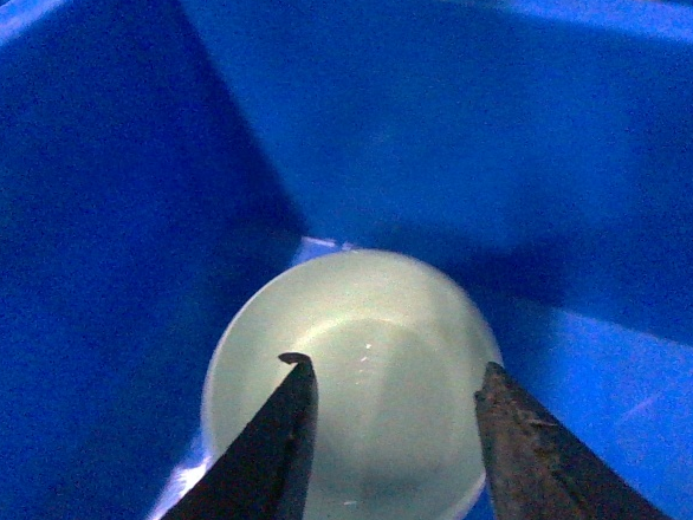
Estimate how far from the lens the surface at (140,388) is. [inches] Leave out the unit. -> 10.0
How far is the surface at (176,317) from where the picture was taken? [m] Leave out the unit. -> 0.278
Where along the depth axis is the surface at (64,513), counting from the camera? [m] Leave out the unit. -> 0.222
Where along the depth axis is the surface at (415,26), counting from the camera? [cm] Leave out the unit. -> 18.3
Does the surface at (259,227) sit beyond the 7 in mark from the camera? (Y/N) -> Y
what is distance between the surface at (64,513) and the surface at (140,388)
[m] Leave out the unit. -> 0.064
